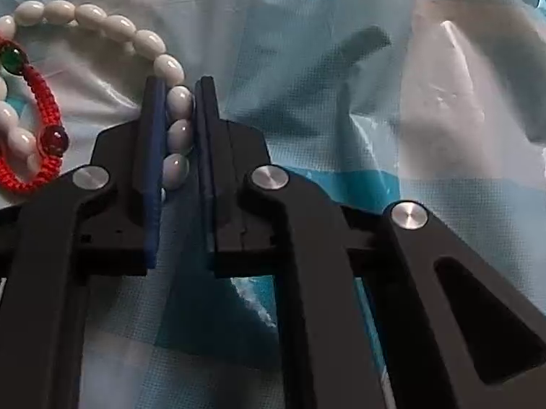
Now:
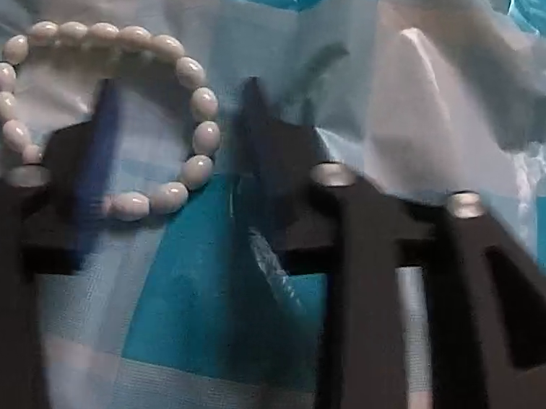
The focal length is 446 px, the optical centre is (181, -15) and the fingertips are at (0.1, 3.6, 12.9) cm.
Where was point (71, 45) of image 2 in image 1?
[88, 29]
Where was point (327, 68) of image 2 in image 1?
[364, 56]
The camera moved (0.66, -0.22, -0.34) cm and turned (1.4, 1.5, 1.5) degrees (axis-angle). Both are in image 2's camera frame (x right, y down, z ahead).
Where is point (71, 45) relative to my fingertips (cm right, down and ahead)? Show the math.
In image 1: (88, 29)
Lens distortion: too large to triangulate
Estimated depth ≈ 13.5 cm
Right of the camera = (x - centre x) * depth / focal length = (71 - 181) * 13.5 / 446 = -3.3 cm
Down from the camera = (y - centre y) * depth / focal length = (45 - (-15)) * 13.5 / 446 = 1.8 cm
Offset = (right, down, depth) - fingertips = (-3.3, 1.8, 13.5) - (0.1, 3.6, 12.9) = (-3.4, -1.8, 0.6) cm
Between the fingers? maybe
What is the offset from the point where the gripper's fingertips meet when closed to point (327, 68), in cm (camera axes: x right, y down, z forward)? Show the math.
In image 1: (364, 56)
Lens distortion: too large to triangulate
Estimated depth ≈ 11.9 cm
Right of the camera ≈ 4.1 cm
Down from the camera ≈ 2.3 cm
Offset = (right, down, depth) - fingertips = (4.1, 2.3, 11.9) - (0.1, 3.6, 12.9) = (4.0, -1.3, -1.0) cm
Between the fingers? maybe
